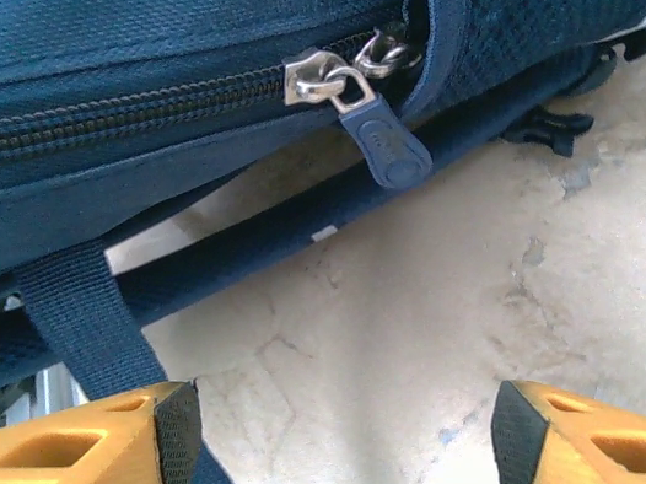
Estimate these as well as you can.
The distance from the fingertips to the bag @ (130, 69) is 8.5cm.
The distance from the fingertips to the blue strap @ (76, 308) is 8.8cm.
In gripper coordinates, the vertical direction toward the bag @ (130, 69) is up.
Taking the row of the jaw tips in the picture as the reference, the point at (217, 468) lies below it.
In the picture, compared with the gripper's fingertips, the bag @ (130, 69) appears higher.
